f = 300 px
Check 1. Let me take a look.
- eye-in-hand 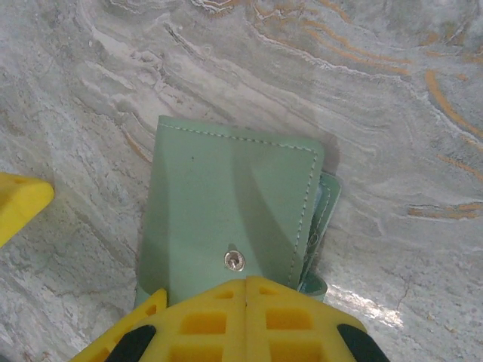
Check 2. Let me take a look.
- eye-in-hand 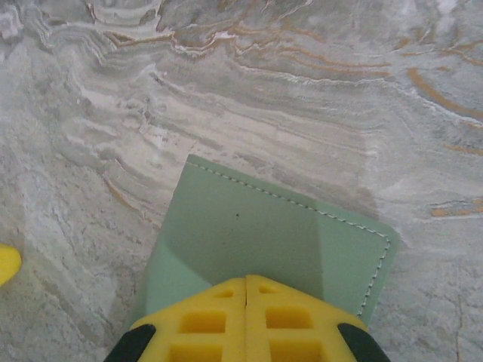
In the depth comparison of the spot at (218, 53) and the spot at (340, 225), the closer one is the spot at (340, 225).
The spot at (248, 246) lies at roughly 10 centimetres from the camera.
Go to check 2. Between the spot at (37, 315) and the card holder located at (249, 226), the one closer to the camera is the card holder located at (249, 226).
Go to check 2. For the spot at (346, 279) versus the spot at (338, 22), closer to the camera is the spot at (346, 279).
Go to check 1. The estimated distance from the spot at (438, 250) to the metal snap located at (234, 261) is 8 centimetres.
